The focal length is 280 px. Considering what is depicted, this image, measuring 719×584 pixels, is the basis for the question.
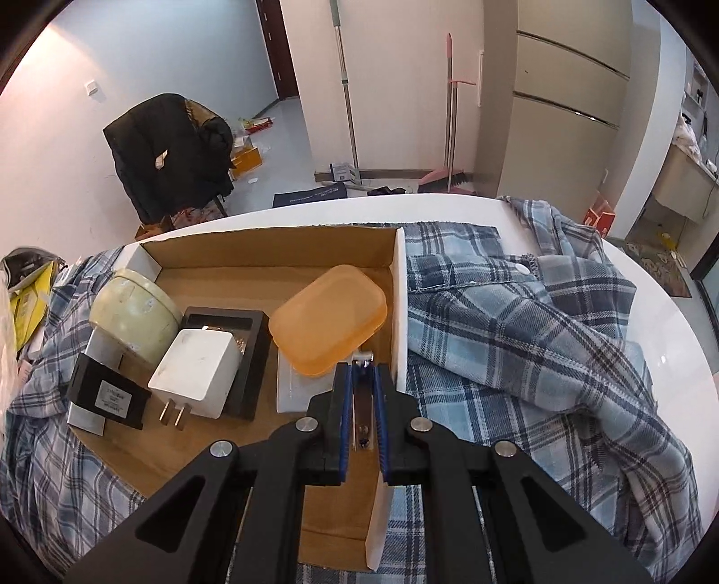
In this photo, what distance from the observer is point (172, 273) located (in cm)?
21.8

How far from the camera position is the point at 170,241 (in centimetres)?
19.2

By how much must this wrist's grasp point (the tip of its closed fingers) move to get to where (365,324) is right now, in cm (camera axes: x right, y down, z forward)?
(0.2, -2.5, 0.6)

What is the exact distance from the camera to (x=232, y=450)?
0.06 metres

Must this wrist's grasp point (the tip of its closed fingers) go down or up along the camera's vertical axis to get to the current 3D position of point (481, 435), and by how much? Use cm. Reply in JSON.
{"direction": "down", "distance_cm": 4.1}

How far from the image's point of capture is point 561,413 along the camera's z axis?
126mm

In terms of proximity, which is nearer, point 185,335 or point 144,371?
point 185,335

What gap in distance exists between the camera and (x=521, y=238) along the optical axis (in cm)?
21.4

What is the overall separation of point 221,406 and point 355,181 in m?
1.56

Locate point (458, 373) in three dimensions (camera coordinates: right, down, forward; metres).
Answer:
(0.060, 0.044, 0.154)

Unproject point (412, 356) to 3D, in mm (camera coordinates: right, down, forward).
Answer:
(33, 34, 166)

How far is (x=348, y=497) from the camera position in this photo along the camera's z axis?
0.12m

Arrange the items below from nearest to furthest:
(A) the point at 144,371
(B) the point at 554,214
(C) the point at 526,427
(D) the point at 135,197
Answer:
(C) the point at 526,427 < (A) the point at 144,371 < (B) the point at 554,214 < (D) the point at 135,197

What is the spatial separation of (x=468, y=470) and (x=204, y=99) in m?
3.00

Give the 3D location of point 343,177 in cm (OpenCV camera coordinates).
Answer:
(-8.9, -72.2, 151.8)

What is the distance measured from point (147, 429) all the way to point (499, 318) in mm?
254

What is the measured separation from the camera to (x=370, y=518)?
11.2 centimetres

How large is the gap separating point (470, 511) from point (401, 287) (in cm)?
10.8

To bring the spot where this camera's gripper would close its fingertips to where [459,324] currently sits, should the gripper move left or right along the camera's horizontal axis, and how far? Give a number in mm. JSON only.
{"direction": "right", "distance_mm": 61}

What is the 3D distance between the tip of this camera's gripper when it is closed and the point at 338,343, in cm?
1.9

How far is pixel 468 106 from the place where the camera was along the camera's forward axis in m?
1.06

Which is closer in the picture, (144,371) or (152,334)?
(152,334)

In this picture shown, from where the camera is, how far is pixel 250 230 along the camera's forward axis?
17.8 cm

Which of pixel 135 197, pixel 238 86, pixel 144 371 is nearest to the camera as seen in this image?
pixel 144 371

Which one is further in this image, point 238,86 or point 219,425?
point 238,86

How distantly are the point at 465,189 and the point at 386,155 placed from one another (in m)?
0.47

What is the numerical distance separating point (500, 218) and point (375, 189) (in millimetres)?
1346
